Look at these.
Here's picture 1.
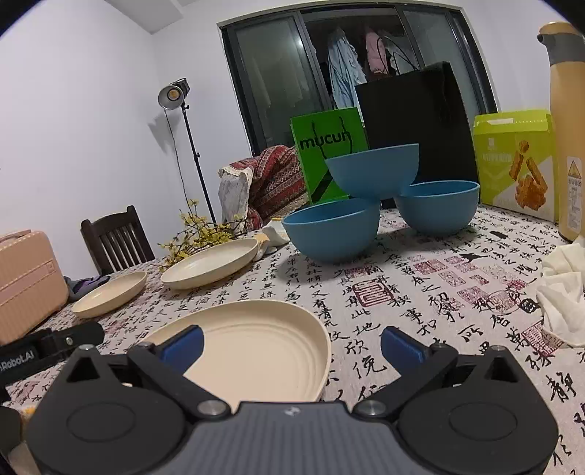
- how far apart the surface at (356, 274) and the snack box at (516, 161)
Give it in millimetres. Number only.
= 389
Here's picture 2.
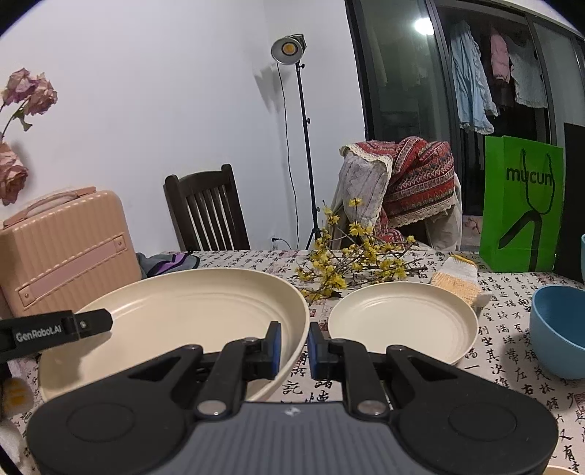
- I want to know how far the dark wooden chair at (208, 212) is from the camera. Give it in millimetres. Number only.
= 1024
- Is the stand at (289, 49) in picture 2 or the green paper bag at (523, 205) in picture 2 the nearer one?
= green paper bag
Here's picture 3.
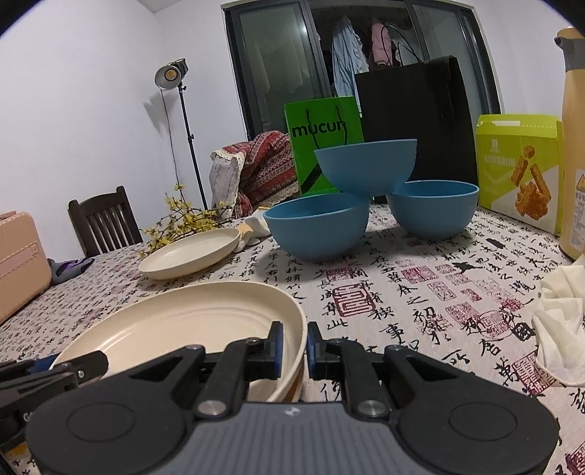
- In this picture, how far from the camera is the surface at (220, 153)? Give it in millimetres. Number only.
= 1216
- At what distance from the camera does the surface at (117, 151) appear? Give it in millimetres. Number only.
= 1175
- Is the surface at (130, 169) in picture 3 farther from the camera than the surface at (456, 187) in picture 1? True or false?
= true
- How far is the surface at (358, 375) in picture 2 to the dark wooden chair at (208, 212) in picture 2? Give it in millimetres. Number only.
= 1042
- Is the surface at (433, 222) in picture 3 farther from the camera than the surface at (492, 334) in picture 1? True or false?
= true
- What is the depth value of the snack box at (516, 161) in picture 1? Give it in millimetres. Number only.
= 348
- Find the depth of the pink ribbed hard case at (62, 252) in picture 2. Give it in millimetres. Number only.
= 351
